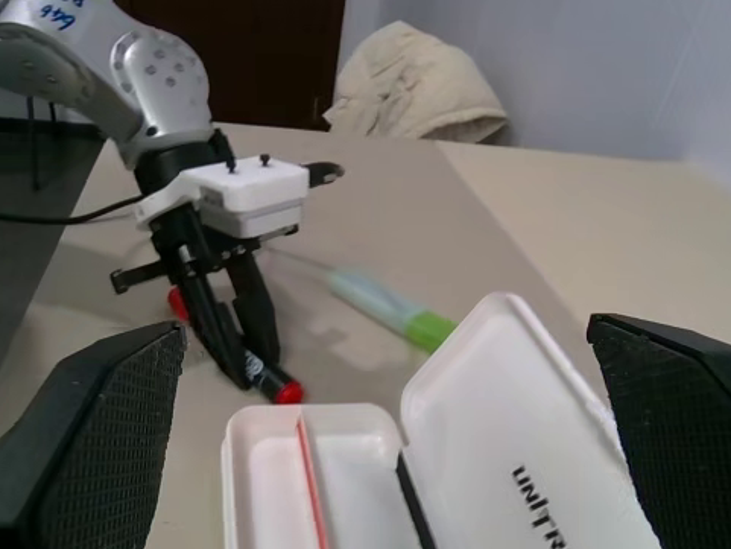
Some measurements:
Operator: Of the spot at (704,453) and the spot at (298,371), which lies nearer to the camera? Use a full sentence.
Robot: In this photo, of the spot at (704,453) and the spot at (298,371), the one closer to the camera is the spot at (704,453).
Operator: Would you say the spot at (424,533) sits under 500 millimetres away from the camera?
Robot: Yes.
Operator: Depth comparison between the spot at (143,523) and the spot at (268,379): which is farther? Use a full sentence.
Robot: Measured from the camera, the farther of the spot at (143,523) and the spot at (268,379) is the spot at (268,379).
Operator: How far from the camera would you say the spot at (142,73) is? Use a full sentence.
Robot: Relative to the camera, the spot at (142,73) sits at a depth of 317 millimetres.
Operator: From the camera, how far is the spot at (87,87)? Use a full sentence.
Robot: The image puts the spot at (87,87) at a depth of 309 millimetres.
